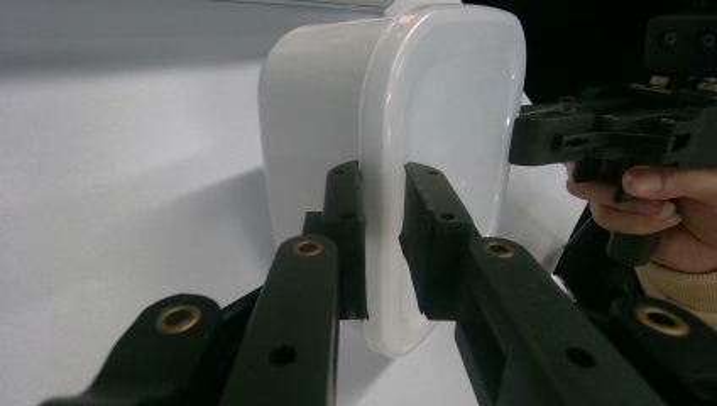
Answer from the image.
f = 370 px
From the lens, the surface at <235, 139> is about 19.4 cm away.
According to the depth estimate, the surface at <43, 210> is 12.9 cm from the camera.
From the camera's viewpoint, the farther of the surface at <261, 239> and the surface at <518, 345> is the surface at <261, 239>.
